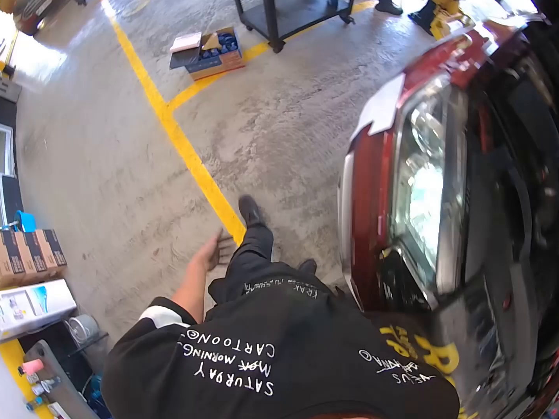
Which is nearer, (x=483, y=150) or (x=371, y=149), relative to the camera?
(x=483, y=150)

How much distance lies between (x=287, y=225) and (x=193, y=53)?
1.368 m

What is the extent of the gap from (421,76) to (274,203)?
1.137m

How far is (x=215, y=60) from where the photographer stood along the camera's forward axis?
1.382 metres

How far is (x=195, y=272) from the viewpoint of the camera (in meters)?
0.559

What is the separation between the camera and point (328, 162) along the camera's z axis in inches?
58.33

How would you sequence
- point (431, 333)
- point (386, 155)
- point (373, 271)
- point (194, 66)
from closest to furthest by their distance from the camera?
1. point (431, 333)
2. point (386, 155)
3. point (373, 271)
4. point (194, 66)

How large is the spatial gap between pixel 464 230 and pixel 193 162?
1539 millimetres

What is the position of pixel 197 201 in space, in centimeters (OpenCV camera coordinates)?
(-53.7, -5.2, 152.6)

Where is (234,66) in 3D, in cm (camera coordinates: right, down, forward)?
(-30.5, -104.0, 150.7)

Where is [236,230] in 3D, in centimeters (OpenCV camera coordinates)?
(-25.5, 12.9, 143.4)

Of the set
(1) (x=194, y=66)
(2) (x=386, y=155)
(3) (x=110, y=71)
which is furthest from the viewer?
(3) (x=110, y=71)

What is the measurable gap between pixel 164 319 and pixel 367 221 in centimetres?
56.7

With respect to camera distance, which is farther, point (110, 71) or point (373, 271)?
point (110, 71)

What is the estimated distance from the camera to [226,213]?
146.7cm

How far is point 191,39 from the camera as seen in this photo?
4.348 feet

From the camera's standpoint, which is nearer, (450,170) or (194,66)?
(450,170)

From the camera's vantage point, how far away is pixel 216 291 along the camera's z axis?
23.27 inches

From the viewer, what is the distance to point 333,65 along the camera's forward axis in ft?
5.040

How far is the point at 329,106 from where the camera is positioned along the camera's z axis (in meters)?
1.518

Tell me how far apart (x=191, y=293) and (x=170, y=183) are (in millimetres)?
1217

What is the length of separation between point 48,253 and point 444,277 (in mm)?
2644

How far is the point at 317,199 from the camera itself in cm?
149.2
